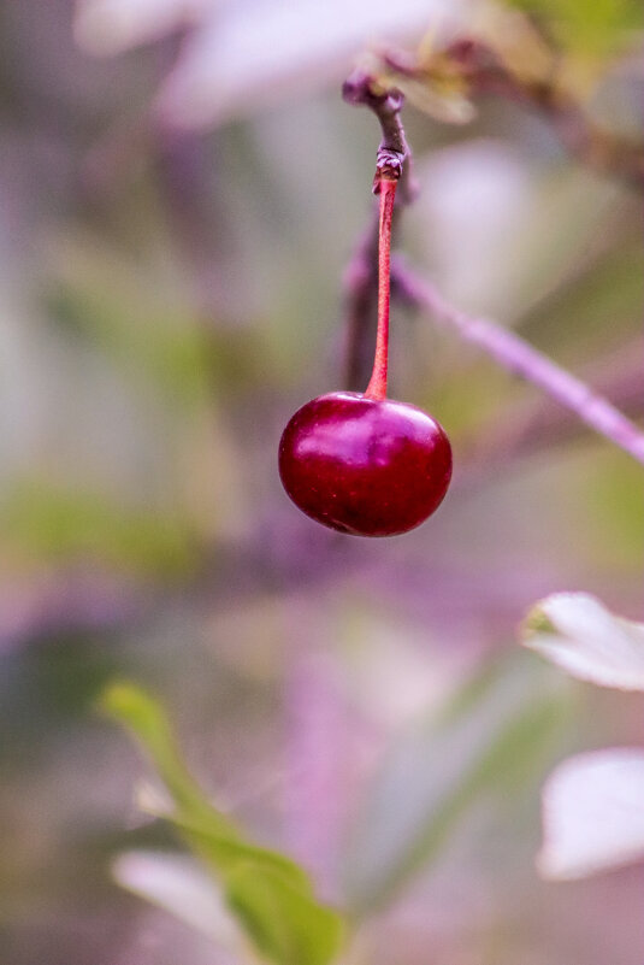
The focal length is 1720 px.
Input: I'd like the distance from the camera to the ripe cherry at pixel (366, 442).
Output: Approx. 12.7 centimeters.
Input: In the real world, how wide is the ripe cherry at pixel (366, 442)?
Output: Approx. 1.3 centimeters.
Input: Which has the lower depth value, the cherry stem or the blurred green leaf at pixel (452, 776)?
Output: The cherry stem.
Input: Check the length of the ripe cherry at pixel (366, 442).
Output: Approx. 2.6 centimeters.
